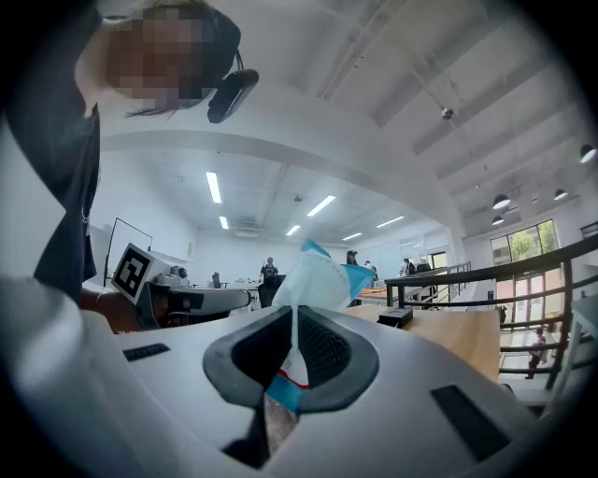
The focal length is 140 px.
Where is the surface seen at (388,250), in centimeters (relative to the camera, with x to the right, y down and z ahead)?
(378.5, 55.4, 541.2)

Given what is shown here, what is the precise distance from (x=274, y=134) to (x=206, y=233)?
231.61 inches

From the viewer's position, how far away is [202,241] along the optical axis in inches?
212.52

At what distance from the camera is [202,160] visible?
2.466m

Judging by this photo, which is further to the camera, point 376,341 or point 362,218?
point 362,218

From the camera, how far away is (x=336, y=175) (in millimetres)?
1472

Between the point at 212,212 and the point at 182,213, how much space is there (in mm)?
1132

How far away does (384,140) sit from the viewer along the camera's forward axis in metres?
2.047

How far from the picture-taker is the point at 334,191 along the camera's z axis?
4.040 meters

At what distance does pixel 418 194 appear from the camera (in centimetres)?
203.4

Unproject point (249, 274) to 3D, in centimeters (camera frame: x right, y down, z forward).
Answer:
(-210.2, 159.9, 575.6)

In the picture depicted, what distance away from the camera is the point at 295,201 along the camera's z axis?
3.344 m

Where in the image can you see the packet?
(318, 281)

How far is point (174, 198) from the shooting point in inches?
136.87

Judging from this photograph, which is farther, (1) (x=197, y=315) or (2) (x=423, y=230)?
(2) (x=423, y=230)

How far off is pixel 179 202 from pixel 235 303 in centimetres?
529.5

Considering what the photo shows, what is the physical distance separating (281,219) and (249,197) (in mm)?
1839

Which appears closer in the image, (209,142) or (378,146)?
(209,142)
